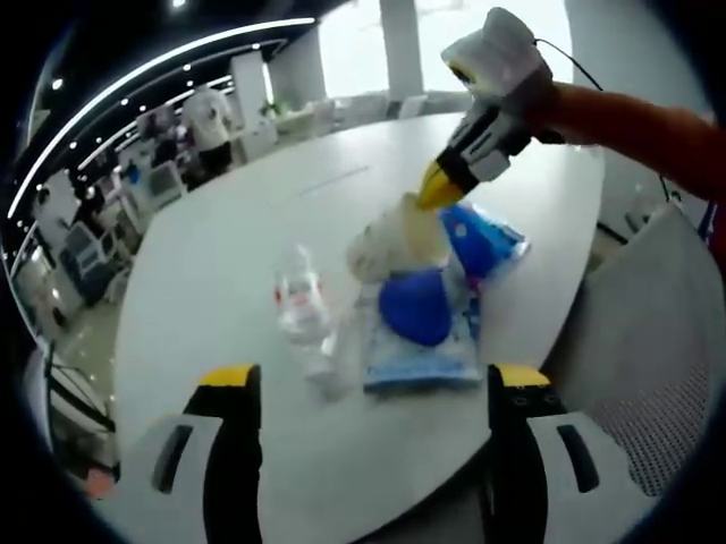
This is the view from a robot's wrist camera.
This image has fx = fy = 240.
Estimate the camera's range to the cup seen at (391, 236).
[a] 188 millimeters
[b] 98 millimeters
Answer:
[a]
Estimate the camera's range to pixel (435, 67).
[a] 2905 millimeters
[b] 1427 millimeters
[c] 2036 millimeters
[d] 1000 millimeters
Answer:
[c]
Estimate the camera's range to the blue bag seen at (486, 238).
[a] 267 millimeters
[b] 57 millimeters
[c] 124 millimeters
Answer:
[a]
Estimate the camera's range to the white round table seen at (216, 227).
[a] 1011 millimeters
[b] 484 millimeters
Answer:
[b]
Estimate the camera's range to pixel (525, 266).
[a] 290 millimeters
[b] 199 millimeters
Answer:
[a]
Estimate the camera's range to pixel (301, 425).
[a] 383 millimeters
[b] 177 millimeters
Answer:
[b]
